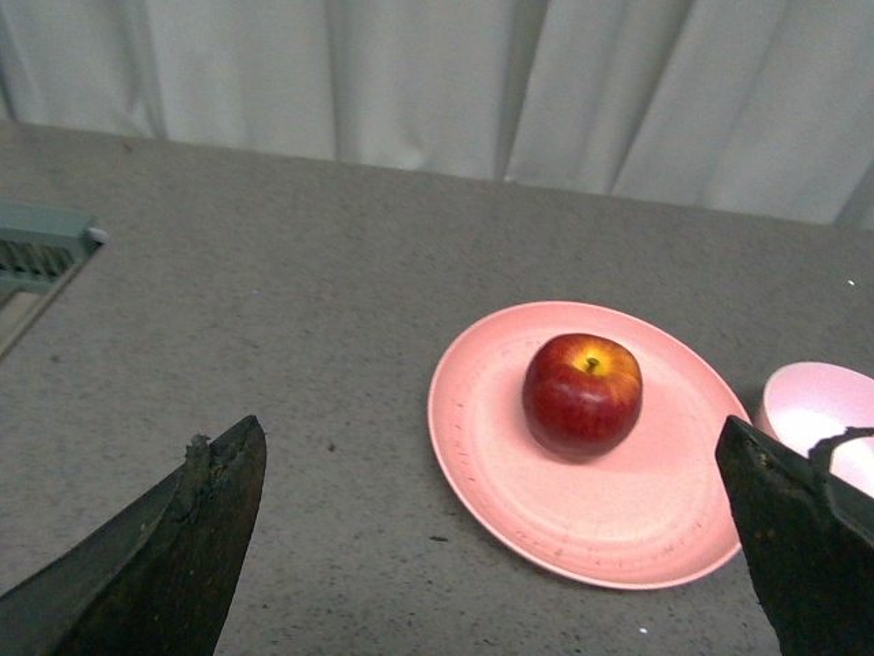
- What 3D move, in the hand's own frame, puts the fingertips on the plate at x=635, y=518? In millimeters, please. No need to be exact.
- Right: 119 millimeters, then down: 209 millimeters, then forward: 165 millimeters.
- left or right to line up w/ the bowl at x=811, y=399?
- Right.
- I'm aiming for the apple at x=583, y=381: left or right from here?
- Right.
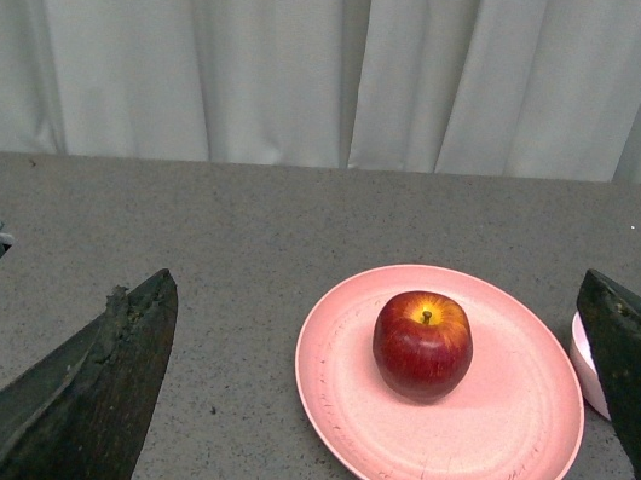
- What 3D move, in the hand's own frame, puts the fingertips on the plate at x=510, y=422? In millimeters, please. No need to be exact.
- Right: 133 millimeters, then down: 274 millimeters, then forward: 158 millimeters.
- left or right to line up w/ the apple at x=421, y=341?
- Right.
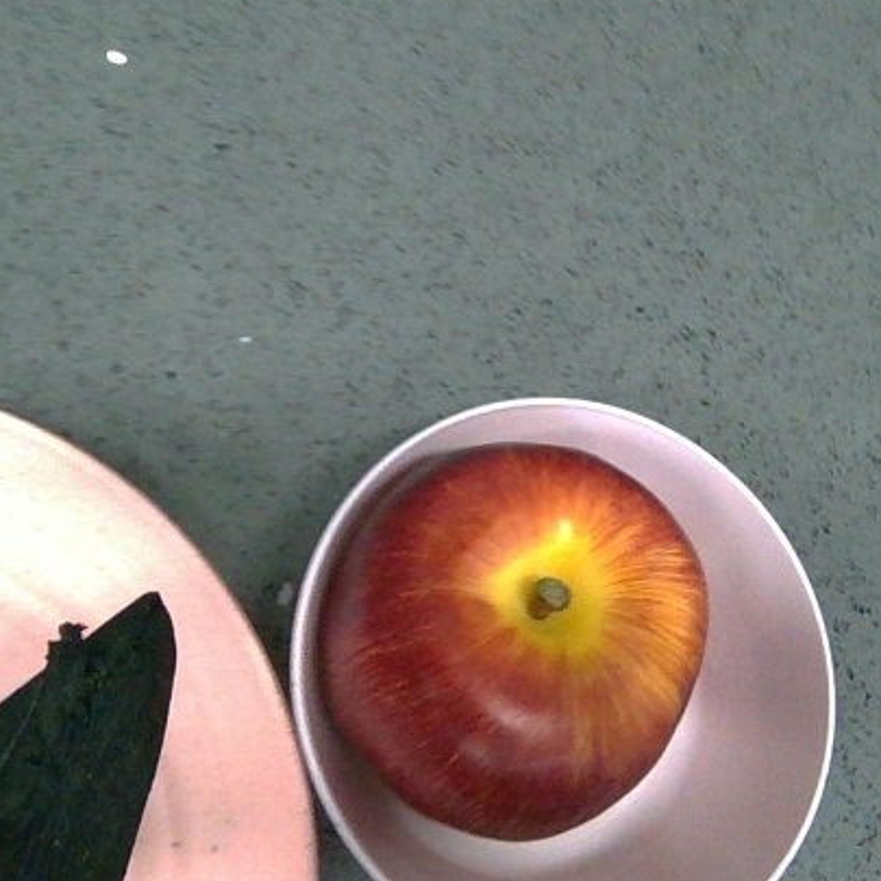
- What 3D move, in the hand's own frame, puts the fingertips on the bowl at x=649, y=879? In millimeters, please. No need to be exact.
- Right: 35 millimeters, then down: 107 millimeters, then forward: 41 millimeters.
